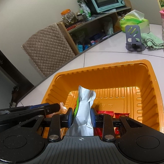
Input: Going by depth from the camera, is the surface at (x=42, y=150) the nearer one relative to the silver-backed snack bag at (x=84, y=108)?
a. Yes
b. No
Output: a
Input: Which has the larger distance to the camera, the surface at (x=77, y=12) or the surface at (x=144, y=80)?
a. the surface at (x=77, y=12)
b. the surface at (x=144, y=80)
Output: a
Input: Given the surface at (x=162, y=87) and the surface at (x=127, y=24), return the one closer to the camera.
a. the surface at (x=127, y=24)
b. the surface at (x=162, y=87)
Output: b
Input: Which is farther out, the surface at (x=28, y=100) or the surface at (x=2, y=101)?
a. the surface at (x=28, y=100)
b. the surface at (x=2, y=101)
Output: b
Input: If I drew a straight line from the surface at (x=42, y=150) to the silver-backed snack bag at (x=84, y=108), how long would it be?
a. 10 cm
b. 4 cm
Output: a
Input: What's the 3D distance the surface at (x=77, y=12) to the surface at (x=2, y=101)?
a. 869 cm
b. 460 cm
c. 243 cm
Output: c
